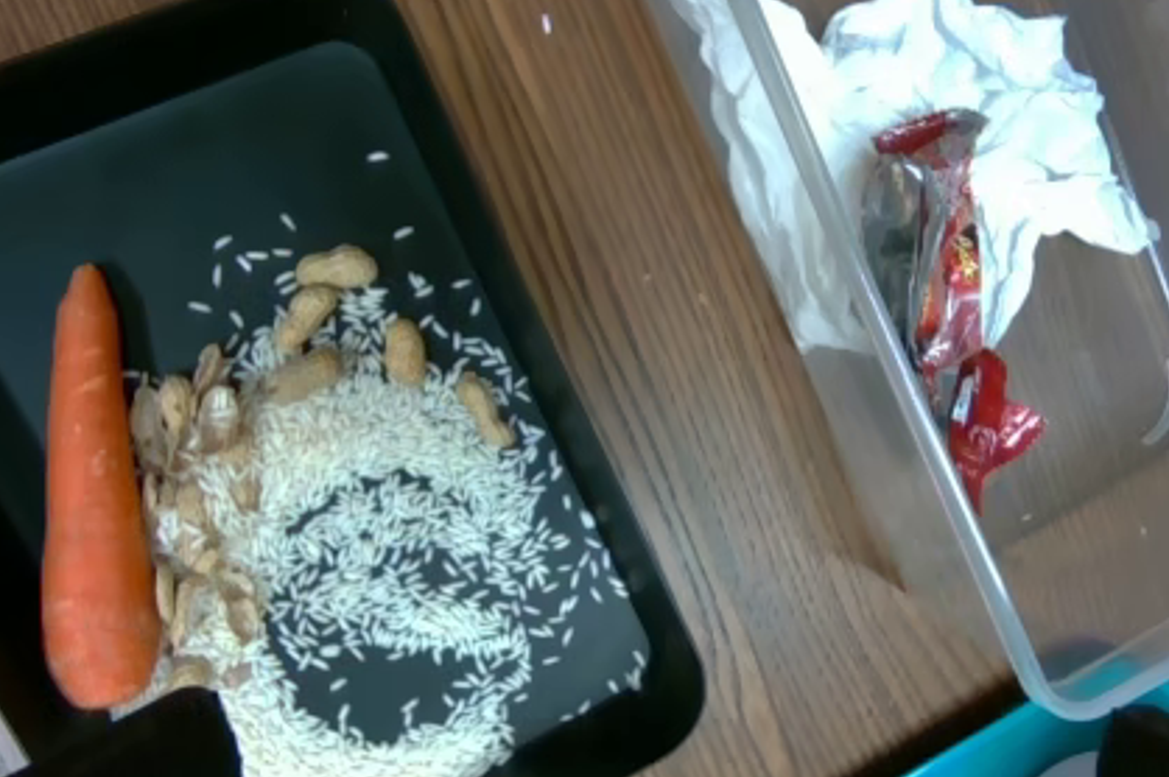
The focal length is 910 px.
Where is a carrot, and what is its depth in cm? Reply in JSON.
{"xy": [102, 627], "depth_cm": 26.9}
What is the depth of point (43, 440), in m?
0.29
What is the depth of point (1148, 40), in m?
0.35
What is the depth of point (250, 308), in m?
0.30
